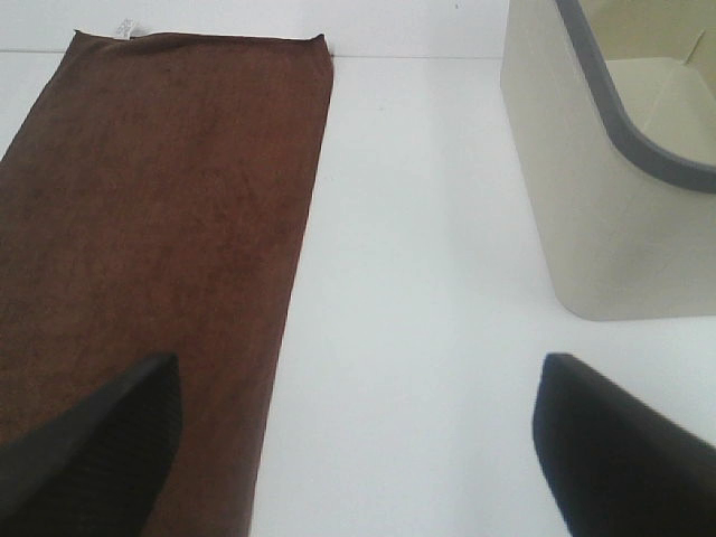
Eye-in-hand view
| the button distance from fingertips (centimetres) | Not visible. |
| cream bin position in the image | column 604, row 190 |
